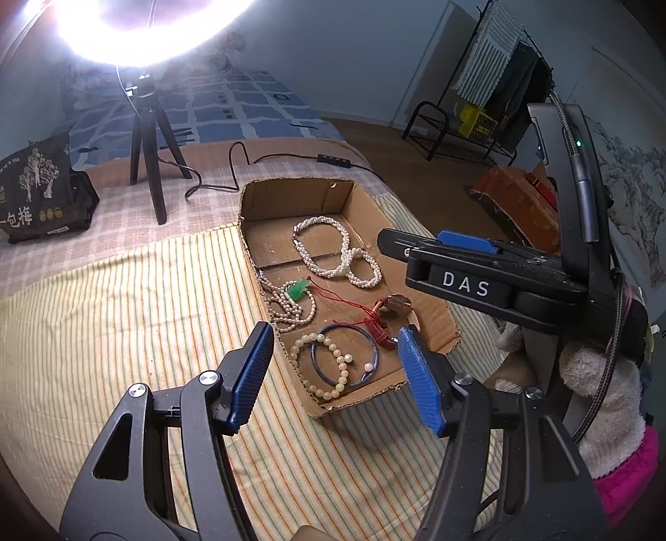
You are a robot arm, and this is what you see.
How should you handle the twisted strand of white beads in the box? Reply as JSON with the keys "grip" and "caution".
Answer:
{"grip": "gentle pinch on the strand", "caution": "lift slowly and avoid pulling hard so the string does not snap"}
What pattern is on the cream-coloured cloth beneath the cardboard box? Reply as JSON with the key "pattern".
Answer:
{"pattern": "stripes"}
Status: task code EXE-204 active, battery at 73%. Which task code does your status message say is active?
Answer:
The active task code is EXE-204.
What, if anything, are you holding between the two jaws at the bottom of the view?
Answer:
Nothing is held; the jaws are open and empty.
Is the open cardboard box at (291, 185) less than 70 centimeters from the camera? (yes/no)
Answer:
Yes.
